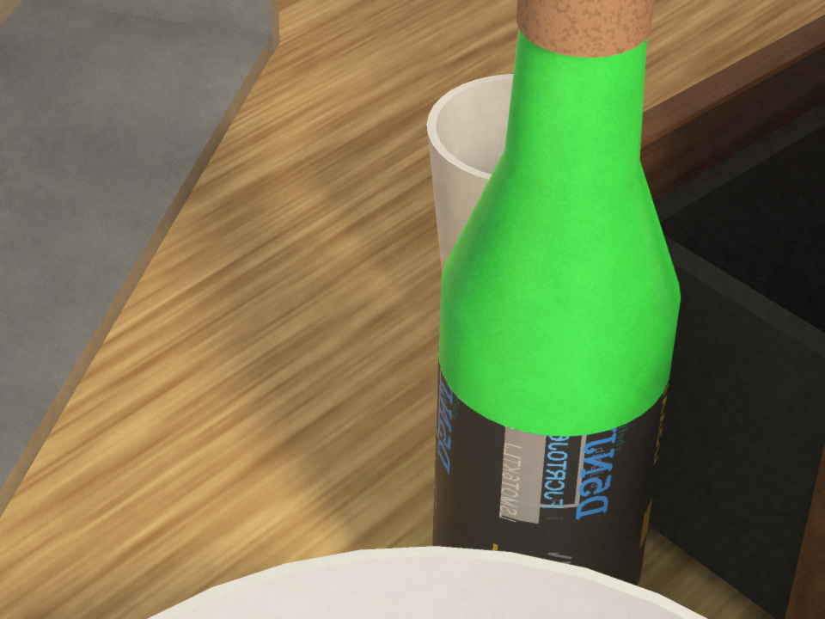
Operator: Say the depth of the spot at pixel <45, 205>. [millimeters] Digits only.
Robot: 681
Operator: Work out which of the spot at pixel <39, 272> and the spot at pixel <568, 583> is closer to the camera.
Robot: spot at pixel <568, 583>
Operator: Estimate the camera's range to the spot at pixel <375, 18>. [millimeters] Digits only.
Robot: 812
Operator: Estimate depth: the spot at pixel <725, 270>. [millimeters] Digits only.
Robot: 552
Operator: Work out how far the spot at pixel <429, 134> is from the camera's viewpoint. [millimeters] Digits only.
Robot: 575
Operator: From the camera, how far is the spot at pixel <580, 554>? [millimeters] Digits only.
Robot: 464
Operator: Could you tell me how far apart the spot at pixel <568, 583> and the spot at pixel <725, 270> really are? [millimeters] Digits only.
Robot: 178
